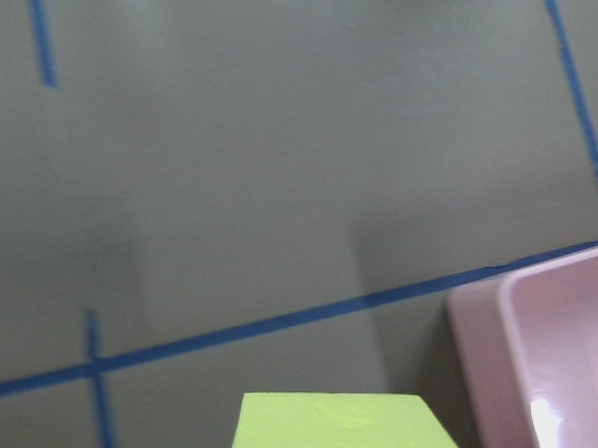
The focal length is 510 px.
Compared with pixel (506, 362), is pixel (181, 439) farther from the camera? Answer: yes
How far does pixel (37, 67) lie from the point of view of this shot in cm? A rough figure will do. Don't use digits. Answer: thirty-seven centimetres
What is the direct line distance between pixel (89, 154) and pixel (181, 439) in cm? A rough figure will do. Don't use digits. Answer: twenty-one centimetres
